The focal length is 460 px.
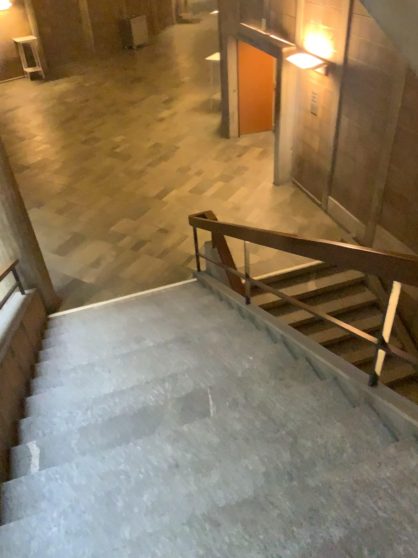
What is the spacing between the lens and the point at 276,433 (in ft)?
7.89

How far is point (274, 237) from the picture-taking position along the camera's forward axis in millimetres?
2980

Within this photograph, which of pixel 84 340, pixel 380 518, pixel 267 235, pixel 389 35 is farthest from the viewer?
pixel 84 340

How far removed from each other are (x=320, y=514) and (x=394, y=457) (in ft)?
1.62

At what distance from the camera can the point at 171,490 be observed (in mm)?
2135

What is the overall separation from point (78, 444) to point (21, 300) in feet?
7.63

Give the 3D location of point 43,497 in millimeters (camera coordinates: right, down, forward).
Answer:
(-801, 1089, 2248)

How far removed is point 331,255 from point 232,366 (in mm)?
1245

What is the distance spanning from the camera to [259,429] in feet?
8.13

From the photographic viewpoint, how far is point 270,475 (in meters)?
2.11

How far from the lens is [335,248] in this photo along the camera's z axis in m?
2.46

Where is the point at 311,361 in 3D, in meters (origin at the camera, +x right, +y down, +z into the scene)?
(0.70, 0.60, 3.11)

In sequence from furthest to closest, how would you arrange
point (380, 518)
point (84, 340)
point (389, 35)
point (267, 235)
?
point (84, 340) > point (267, 235) > point (389, 35) > point (380, 518)

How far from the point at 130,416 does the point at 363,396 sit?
4.57 feet

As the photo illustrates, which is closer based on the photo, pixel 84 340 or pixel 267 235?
pixel 267 235

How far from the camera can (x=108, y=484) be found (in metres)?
2.27

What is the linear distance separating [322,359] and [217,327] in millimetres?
1444

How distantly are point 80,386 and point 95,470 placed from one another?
1164 millimetres

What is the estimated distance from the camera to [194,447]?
2.44 m

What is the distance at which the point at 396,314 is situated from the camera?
217 centimetres

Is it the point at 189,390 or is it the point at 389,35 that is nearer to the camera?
the point at 389,35

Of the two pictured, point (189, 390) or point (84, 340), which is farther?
point (84, 340)

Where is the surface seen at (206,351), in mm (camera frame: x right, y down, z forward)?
(-10, 627, 3723)
